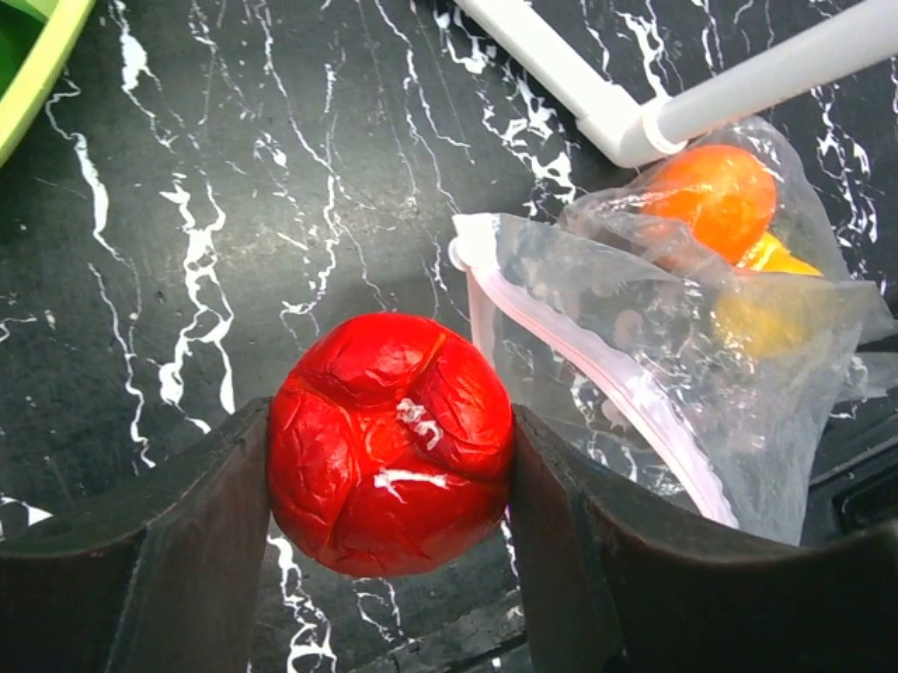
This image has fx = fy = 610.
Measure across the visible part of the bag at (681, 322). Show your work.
Physical span ~ 20.0 cm
Edges: (600, 192), (803, 519)
Apparent span = sqrt((803 - 600)**2 + (519 - 192)**2) = 385 px
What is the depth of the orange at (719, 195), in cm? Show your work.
Physical span ~ 7.2 cm
Edges: (664, 164), (768, 224)
Apparent span = sqrt((768 - 664)**2 + (224 - 164)**2) = 120 px
Distance = focal length * physical span / apparent span = 610 * 7.2 / 120 = 36.6 cm
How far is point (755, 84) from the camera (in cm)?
28.6
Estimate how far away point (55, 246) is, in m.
0.290
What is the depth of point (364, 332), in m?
0.132
